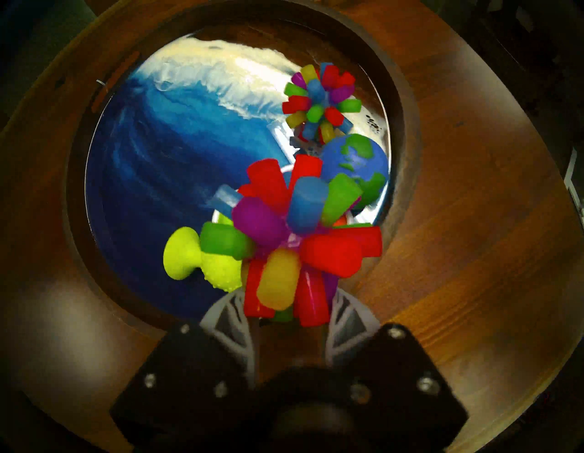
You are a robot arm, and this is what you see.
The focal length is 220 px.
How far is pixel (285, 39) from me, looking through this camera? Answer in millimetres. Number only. 256
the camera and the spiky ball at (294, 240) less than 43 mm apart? no
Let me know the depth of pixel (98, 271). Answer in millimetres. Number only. 224
